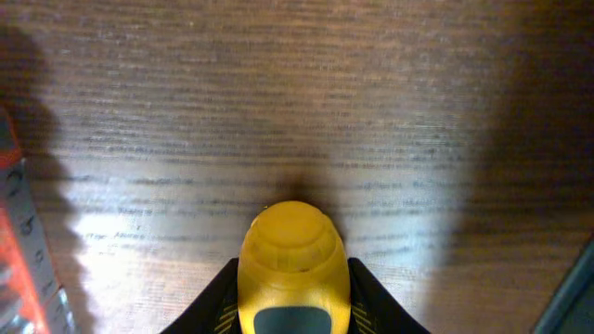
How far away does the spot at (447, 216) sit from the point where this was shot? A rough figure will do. The spot at (447, 216) sits about 94 mm away.
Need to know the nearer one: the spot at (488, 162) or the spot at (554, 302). That's the spot at (488, 162).
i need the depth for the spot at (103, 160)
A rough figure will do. Approximately 88 mm.
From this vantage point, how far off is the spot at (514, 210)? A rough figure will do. Around 92 mm.
